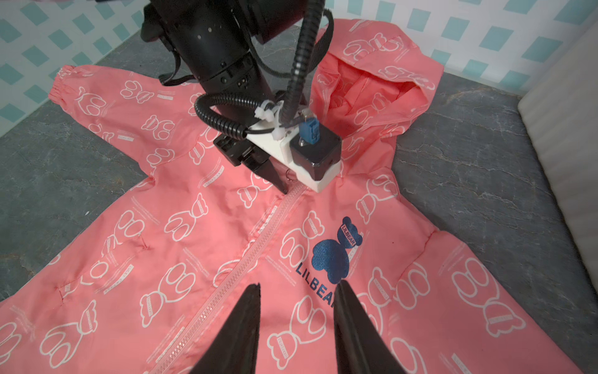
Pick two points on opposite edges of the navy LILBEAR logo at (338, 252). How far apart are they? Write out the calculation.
Actual size ≈ 5.9 cm
Edge pixels: (320, 270), (358, 234)
Size in pixels = sqrt((358 - 320)^2 + (270 - 234)^2) = 52 px
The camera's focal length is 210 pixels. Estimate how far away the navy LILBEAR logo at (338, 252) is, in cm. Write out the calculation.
Distance = focal length * actual size / size in pixels = 210 * 5.9 / 52 = 23.8 cm
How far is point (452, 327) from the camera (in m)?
0.202
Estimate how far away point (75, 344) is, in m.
0.235
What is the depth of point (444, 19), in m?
0.349
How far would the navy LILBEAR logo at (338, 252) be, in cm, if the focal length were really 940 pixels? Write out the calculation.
Distance = focal length * actual size / size in pixels = 940 * 5.9 / 52 = 106.7 cm
